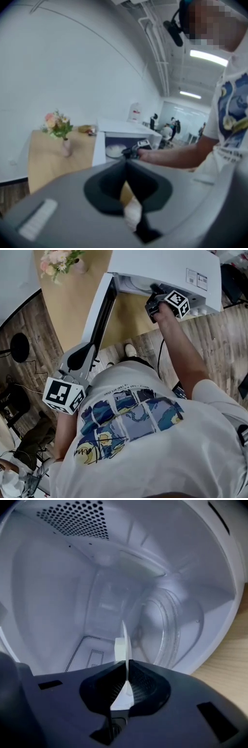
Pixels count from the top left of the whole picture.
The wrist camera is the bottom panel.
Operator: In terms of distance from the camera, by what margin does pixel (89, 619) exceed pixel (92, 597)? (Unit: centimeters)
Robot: 4.0 cm, approximately.
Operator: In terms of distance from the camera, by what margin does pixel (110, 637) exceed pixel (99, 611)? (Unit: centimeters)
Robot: 5.8 cm, approximately.
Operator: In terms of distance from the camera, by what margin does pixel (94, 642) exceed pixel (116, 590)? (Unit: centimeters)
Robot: 5.4 cm, approximately.
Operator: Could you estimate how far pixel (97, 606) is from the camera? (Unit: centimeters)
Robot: Its depth is about 27.7 cm.
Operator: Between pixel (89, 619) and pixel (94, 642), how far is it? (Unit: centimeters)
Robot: Roughly 10.7 cm in a straight line.
